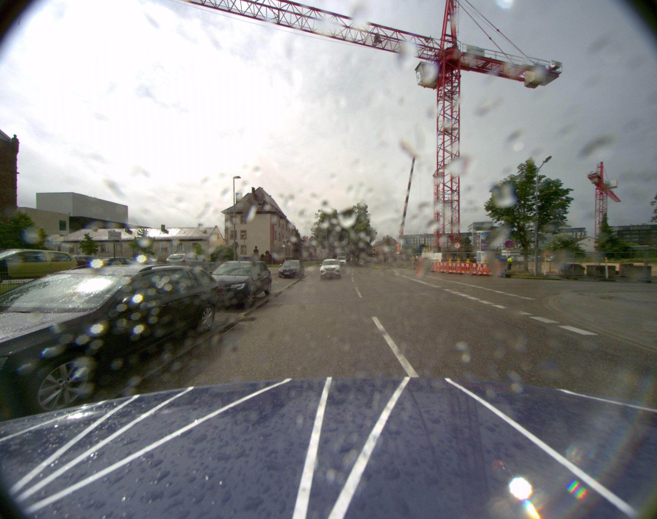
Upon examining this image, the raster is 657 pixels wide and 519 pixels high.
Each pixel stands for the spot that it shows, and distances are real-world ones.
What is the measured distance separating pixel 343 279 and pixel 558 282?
14.4 metres

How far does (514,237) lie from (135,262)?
111 ft

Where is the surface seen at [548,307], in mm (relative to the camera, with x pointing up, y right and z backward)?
(-1411, 6857, -7218)

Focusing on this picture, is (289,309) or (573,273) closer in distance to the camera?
(289,309)

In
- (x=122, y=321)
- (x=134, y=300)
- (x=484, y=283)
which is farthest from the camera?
(x=484, y=283)

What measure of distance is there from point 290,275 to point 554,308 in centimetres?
1516

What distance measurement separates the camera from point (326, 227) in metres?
46.3

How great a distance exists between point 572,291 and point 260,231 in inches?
1906

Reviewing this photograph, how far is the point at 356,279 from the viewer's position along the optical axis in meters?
16.7

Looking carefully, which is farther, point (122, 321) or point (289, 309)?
point (289, 309)

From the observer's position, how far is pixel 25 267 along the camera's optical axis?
9270mm

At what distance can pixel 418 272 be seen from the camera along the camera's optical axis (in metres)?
23.5

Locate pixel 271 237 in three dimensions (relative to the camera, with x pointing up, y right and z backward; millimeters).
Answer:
(5368, -12737, -50515)

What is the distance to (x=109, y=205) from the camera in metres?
79.6

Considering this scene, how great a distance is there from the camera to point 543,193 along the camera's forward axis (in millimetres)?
18516

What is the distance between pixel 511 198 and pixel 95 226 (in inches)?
3171

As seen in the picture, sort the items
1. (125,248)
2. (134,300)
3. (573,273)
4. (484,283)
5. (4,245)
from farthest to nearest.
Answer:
(125,248), (4,245), (573,273), (484,283), (134,300)

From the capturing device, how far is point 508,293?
10.1 meters

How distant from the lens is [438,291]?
1030 cm

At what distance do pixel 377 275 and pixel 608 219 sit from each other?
49.2 metres

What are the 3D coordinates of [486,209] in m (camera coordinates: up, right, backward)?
(4.62, 13.76, -20.23)

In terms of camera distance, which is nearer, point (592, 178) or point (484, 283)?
point (484, 283)

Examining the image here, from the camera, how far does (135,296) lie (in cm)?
477
